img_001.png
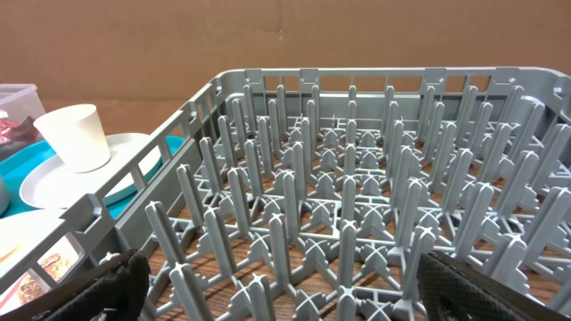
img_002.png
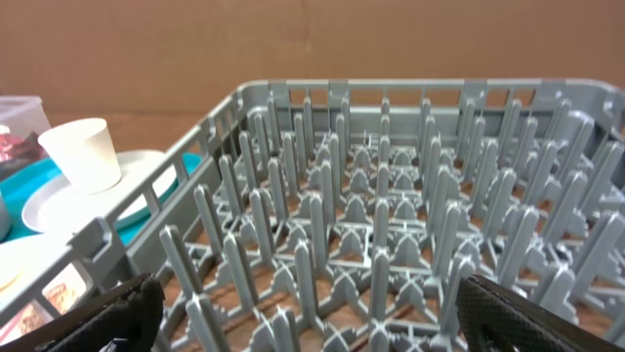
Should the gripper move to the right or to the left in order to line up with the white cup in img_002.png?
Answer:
Left
